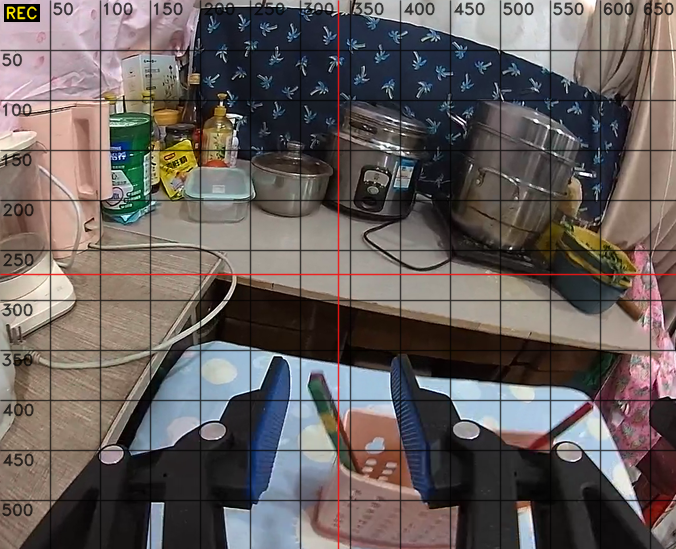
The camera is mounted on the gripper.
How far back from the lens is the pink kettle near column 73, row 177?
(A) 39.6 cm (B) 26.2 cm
A

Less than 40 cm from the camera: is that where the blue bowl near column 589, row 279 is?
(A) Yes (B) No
B

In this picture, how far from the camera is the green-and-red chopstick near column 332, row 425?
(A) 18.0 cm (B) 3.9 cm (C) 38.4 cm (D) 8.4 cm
A

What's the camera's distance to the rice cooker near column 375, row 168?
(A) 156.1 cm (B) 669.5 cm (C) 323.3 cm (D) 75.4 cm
D

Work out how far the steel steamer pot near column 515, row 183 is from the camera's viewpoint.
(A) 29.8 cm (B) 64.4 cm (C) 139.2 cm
B

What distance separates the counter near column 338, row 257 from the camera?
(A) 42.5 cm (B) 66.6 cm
B

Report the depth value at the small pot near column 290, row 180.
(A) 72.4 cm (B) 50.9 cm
A

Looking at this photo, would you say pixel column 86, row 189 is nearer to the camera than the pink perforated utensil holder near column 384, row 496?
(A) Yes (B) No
B

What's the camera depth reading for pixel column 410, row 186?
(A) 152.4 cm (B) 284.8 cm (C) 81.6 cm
C

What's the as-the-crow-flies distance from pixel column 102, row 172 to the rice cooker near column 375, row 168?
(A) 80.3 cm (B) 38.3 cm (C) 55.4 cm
C

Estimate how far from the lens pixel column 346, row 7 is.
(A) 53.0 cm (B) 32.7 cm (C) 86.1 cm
C

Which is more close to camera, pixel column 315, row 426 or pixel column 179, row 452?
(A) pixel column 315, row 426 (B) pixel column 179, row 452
B

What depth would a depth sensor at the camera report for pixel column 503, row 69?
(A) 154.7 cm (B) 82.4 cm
B

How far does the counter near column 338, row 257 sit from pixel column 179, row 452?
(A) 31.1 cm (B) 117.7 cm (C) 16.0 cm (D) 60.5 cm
D

